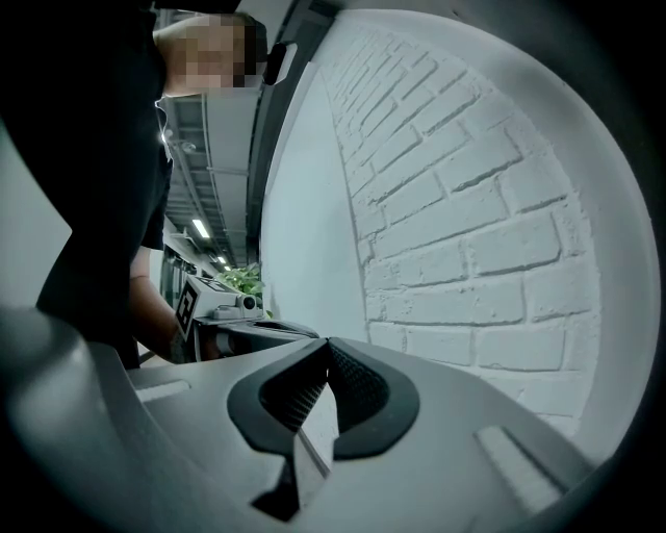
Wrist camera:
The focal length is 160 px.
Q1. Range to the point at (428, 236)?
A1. Estimated at 0.233 m.

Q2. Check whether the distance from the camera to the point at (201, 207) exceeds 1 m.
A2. Yep

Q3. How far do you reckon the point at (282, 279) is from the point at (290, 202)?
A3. Around 0.536 m.

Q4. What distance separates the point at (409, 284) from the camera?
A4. About 0.264 m from the camera.

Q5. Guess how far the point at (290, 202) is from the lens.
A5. I'd estimate 0.962 m.

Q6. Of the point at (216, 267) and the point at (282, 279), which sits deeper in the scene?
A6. My answer is the point at (216, 267).

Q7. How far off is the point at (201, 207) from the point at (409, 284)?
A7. Around 3.550 m.

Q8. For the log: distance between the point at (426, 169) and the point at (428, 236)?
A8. ~0.120 m

